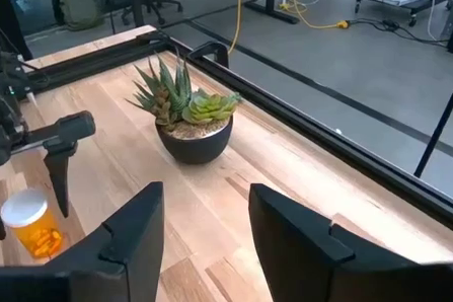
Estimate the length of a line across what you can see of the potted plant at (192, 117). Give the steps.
Actual size ~ 14.5 cm
Edge pixels: (134, 82), (227, 139)
Apparent size = sqrt((227 - 134)**2 + (139 - 82)**2) = 109 px
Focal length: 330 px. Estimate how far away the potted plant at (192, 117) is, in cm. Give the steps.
Distance from the camera = focal length * actual size / apparent size = 330 * 14.5 / 109 = 43.9 cm
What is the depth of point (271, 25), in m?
3.09
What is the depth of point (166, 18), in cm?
344.4
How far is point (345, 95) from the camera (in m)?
2.08
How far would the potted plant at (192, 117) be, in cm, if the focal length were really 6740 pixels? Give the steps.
Distance from the camera = focal length * actual size / apparent size = 6740 * 14.5 / 109 = 896.6 cm
